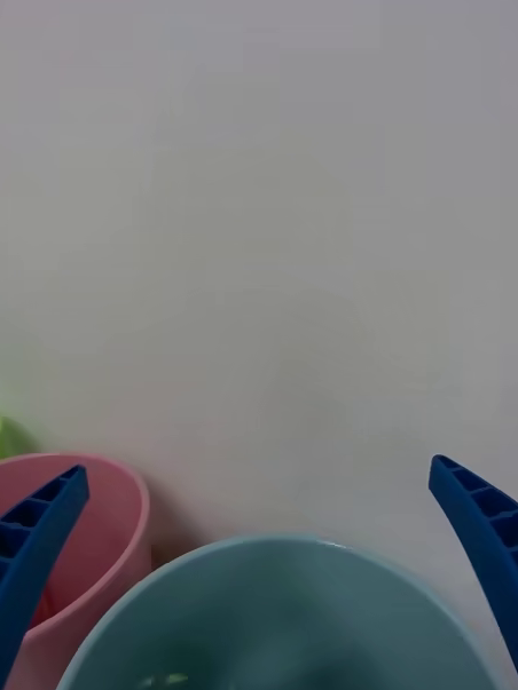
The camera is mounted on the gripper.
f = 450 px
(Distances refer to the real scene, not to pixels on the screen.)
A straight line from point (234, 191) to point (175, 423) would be 15.4 centimetres long.
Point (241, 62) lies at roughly 21.0 centimetres from the camera.
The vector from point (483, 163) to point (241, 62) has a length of 11.9 centimetres.
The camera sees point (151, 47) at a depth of 23.1 centimetres.
